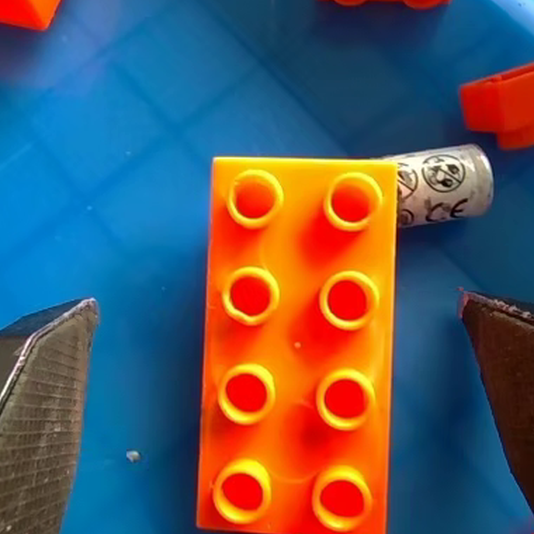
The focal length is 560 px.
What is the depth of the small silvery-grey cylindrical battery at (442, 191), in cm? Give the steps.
True size ~ 1.4 cm
Opposite edges: (436, 149), (446, 220)
Apparent size = sqrt((446 - 436)**2 + (220 - 149)**2) = 72 px
Depth = focal length * true size / apparent size = 560 * 1.4 / 72 = 10.9 cm
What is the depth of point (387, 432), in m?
0.087
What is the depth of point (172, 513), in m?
0.099
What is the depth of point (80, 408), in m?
0.092
